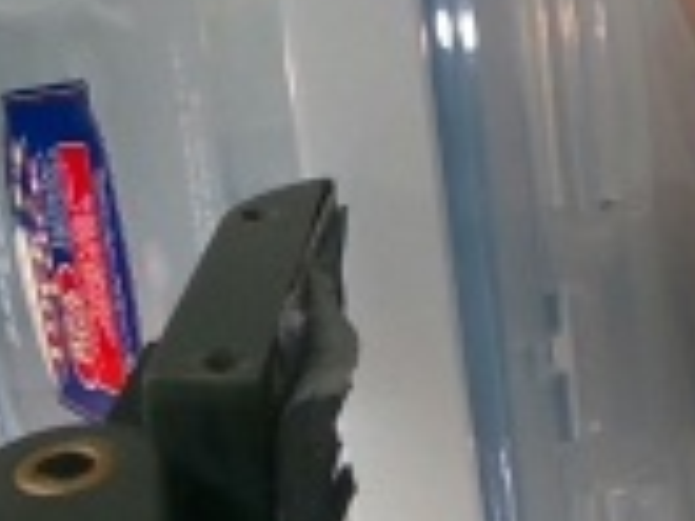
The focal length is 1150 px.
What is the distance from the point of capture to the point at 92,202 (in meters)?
0.196

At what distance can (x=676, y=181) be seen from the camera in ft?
0.303

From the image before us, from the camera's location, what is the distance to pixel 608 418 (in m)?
0.090

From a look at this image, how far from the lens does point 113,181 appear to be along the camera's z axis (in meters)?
0.189

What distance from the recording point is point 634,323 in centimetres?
9.1

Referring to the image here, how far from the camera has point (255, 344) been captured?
0.076 metres

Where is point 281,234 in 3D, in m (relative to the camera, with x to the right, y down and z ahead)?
(-0.005, -0.002, 0.092)

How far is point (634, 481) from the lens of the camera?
9.3 centimetres

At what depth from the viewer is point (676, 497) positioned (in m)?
0.097

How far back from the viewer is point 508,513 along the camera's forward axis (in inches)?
3.47
